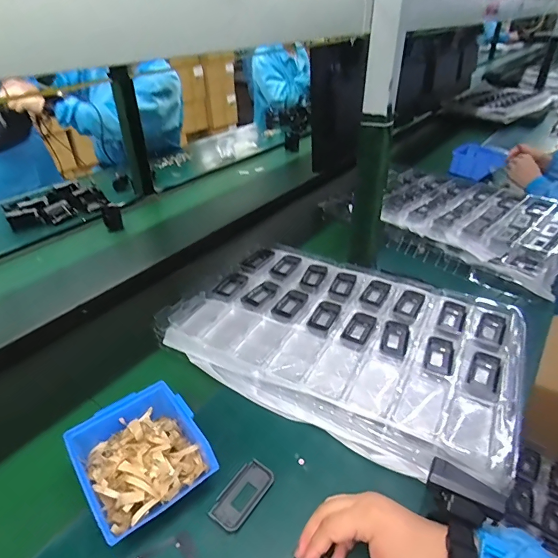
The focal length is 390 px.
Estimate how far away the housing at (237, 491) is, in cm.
43.8
